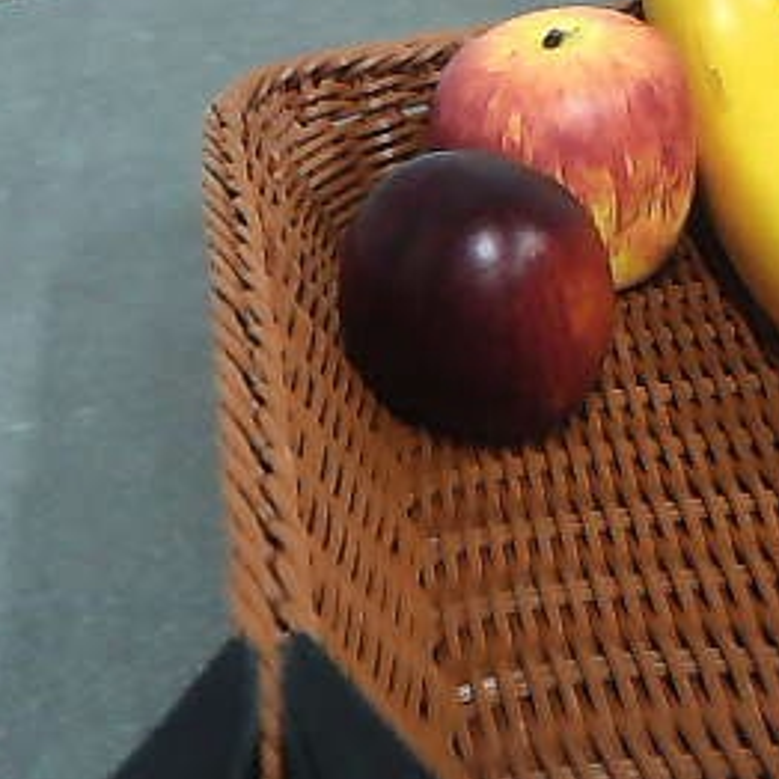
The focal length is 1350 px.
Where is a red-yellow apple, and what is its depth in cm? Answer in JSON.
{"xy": [569, 90], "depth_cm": 32.9}
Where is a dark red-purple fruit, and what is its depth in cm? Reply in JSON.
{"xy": [477, 283], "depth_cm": 29.6}
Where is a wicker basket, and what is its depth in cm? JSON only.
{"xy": [756, 670], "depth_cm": 26.0}
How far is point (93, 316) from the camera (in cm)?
41.9
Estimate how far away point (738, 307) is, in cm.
35.1
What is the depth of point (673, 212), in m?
0.34
